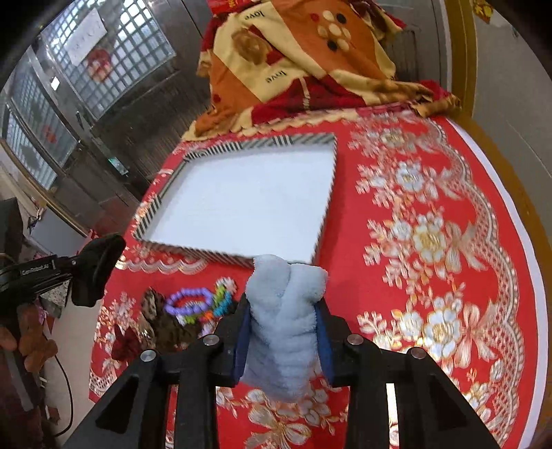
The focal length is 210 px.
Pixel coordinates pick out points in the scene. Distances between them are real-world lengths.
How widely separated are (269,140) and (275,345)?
341mm

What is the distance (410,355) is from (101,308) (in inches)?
19.61

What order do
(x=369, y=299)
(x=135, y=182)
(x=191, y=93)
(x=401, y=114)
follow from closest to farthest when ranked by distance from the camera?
1. (x=369, y=299)
2. (x=401, y=114)
3. (x=191, y=93)
4. (x=135, y=182)

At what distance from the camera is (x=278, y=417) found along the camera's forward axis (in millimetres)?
162

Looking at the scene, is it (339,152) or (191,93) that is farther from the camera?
(191,93)

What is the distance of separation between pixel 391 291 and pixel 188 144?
2.031 ft

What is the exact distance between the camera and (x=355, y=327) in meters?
0.19

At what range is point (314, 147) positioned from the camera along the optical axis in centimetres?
33.5

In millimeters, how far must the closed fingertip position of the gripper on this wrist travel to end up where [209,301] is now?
135

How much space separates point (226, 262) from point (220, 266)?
0.02 metres

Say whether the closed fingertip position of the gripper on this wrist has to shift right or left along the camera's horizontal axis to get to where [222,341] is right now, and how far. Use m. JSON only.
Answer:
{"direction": "left", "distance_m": 0.023}

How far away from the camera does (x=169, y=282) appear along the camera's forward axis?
11.46 inches

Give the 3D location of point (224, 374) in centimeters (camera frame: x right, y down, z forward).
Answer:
(-1.8, 4.4, 6.1)

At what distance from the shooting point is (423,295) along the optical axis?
18.1 centimetres

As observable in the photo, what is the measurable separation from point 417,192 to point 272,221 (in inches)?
8.27

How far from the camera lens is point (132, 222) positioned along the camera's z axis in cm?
39.8

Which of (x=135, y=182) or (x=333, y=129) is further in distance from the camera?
(x=135, y=182)

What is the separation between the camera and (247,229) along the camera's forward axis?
29.1 centimetres

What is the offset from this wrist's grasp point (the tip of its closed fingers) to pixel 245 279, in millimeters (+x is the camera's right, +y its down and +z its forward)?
(-41, 6, 125)

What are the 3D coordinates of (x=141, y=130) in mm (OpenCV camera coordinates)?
(-675, -567, 774)

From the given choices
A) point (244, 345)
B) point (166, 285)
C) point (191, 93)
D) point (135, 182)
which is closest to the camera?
point (244, 345)

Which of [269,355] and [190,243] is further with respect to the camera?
[190,243]

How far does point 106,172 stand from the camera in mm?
895

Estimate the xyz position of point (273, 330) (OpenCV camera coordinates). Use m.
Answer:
(-0.002, 0.040, 0.095)

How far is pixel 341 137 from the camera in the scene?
349mm

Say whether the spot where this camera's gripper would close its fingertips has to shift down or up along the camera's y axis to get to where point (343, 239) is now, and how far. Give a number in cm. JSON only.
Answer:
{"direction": "up", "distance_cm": 4.3}

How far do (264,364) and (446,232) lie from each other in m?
0.25
